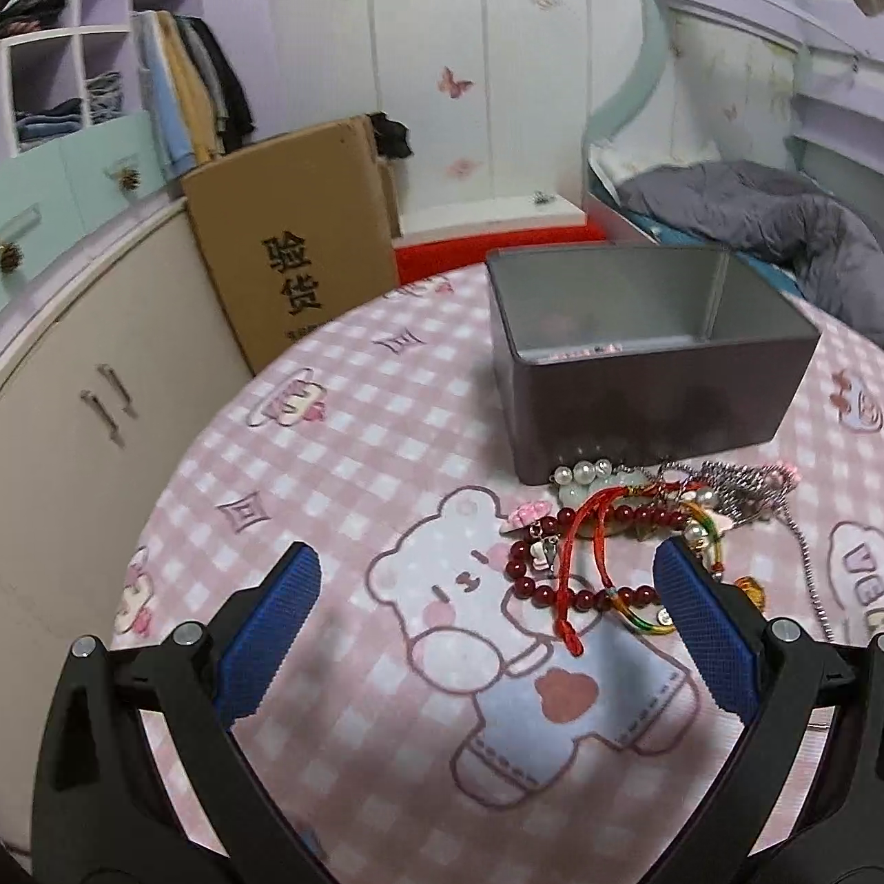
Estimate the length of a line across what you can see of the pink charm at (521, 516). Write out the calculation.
Physical span: about 2.1 cm
Opposite edges: (501, 527), (549, 503)
Span in the image = sqrt((549 - 501)^2 + (527 - 503)^2) = 54 px
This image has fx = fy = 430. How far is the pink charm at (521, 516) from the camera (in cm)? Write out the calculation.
Distance = focal length * physical span / span in the image = 430 * 2.1 / 54 = 16.7 cm
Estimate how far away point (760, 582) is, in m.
0.138
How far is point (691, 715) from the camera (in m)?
0.108
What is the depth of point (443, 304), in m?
0.293
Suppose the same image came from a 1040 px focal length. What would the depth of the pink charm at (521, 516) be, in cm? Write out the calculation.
Distance = focal length * physical span / span in the image = 1040 * 2.1 / 54 = 40.4 cm
